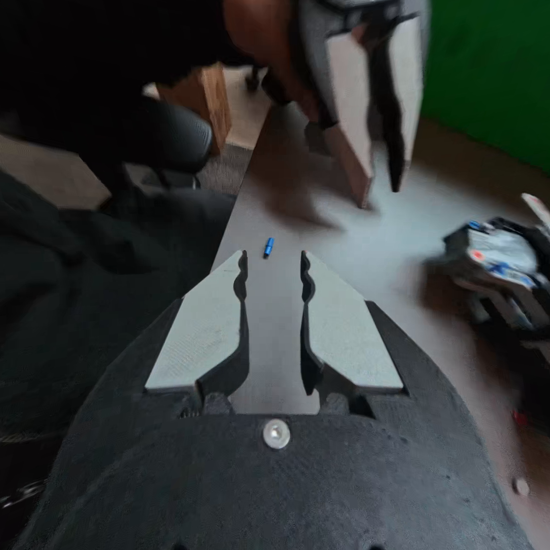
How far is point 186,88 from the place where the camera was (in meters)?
0.78

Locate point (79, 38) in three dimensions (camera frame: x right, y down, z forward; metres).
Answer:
(-0.151, -0.183, 0.178)

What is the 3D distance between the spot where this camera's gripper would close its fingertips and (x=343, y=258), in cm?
7.0

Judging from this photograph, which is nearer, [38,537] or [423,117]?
[38,537]

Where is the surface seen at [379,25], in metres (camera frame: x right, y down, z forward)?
(0.065, -0.154, 0.143)

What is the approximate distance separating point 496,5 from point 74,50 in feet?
1.02

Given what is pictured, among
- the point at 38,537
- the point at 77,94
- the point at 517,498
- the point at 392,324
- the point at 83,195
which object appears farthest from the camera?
the point at 83,195

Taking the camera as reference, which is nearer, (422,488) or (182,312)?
(422,488)

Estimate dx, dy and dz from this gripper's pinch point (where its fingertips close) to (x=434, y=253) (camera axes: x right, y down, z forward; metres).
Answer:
(0.137, -0.005, 0.045)

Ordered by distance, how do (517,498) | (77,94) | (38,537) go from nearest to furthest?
1. (38,537)
2. (517,498)
3. (77,94)

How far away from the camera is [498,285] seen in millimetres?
157

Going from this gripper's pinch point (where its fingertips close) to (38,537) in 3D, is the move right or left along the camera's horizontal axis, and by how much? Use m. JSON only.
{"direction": "left", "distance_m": 0.040}

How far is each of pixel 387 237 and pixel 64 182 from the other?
128.9cm

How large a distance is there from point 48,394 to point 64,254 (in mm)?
99

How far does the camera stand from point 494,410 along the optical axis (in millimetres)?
166

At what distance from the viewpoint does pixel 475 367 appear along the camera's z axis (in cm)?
17.4

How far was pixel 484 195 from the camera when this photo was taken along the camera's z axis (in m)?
0.22

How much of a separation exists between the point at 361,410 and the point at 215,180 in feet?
3.56

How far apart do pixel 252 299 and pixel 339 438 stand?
0.444 ft

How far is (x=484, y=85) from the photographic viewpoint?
0.19 meters

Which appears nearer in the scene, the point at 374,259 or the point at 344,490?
the point at 344,490

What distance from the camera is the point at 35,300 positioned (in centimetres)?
15.1

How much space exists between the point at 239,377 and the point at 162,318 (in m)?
0.04

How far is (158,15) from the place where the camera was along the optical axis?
0.17 metres

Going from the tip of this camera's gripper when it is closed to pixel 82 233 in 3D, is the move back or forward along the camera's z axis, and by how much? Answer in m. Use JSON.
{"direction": "forward", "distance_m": 0.045}

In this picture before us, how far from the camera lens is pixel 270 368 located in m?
0.17

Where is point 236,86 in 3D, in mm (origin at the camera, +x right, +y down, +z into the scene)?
(-193, -949, 1165)
